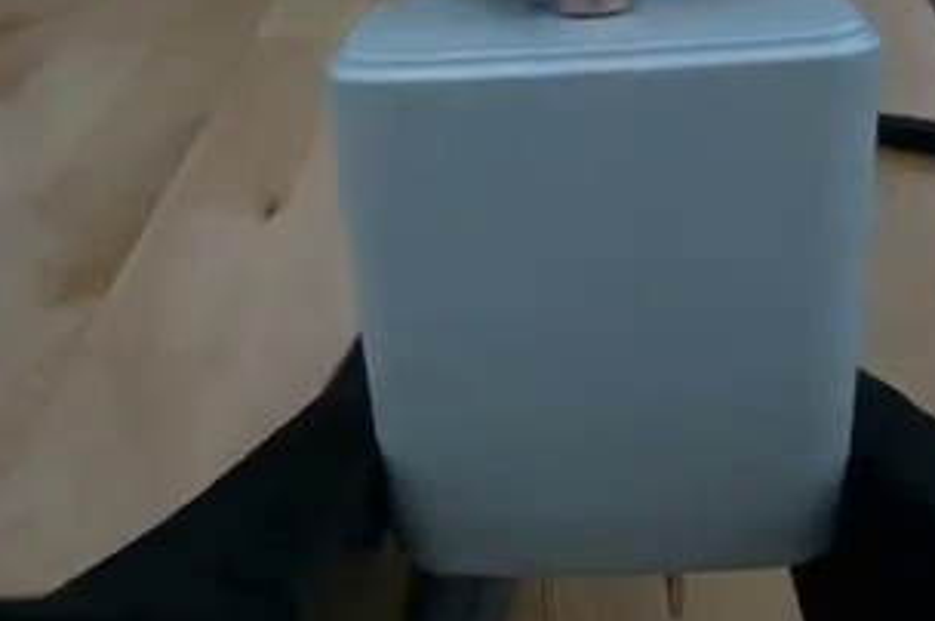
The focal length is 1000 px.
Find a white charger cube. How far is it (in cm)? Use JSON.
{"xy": [613, 284], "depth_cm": 7.2}
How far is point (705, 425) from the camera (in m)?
0.077
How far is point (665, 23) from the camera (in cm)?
7.2
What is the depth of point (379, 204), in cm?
7.1
